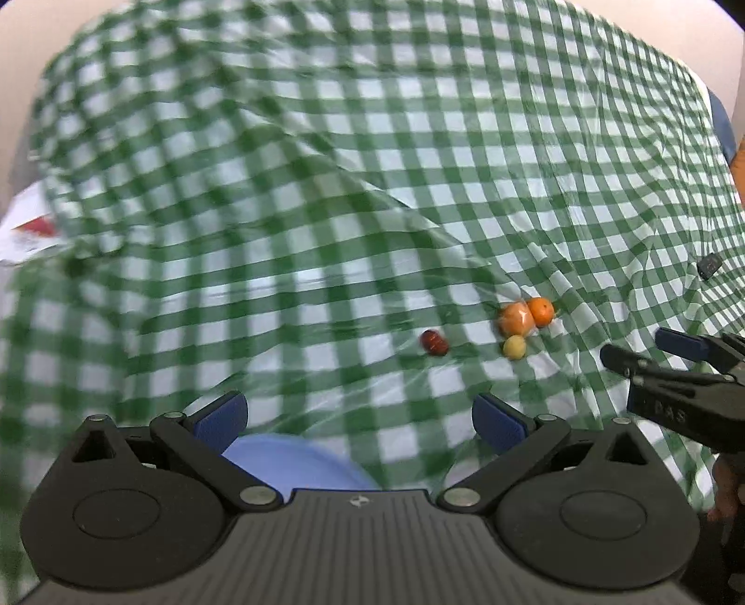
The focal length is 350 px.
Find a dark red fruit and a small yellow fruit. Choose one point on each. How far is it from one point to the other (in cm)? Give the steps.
Dark red fruit: at (433, 341), depth ≈ 35.4 cm
Small yellow fruit: at (513, 346), depth ≈ 34.3 cm
Difference in the image plane ≈ 8.8 cm
Depth difference = 35.4 − 34.3 = 1.1 cm
Total distance = √(difference in the image plane² + depth difference²) = √(8.8² + 1.1²) = 8.9 cm
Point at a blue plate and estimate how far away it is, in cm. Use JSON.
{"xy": [298, 465], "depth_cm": 26.0}
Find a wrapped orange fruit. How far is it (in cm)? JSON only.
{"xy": [513, 319], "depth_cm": 35.7}
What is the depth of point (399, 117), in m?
0.43
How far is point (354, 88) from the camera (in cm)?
40.8
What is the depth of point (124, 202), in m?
0.40
